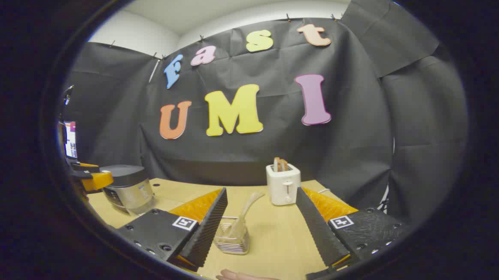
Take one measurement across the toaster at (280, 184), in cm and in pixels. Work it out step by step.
Actual span ≈ 12.3 cm
Edges: (267, 185), (300, 183)
Apparent span = √((300 - 267)² + (185 - 183)²) = 33 px
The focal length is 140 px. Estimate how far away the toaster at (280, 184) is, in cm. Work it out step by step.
Distance from the camera = focal length · actual span / apparent span = 140 · 12.3 / 33 = 52.2 cm
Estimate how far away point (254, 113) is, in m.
0.755
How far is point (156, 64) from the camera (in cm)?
106.7
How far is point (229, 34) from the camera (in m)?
0.829
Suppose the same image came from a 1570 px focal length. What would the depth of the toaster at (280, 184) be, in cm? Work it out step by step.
Distance from the camera = focal length · actual span / apparent span = 1570 · 12.3 / 33 = 585.2 cm
